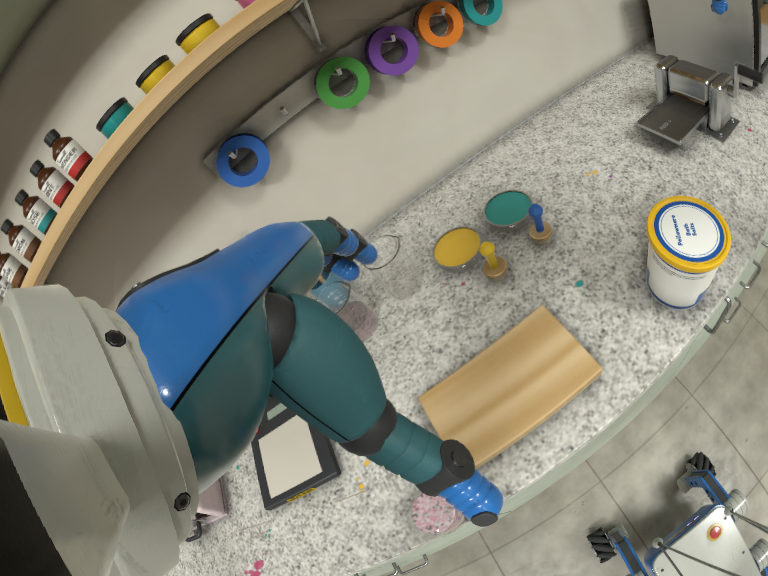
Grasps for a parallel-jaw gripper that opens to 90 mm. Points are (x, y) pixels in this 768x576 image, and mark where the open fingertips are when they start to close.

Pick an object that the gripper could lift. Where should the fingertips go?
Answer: [[375, 286], [414, 250]]

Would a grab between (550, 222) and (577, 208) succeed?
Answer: No

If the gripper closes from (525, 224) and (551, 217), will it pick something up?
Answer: Yes

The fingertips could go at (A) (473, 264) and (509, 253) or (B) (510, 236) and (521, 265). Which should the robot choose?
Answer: A

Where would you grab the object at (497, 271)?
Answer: [[478, 263], [503, 252]]

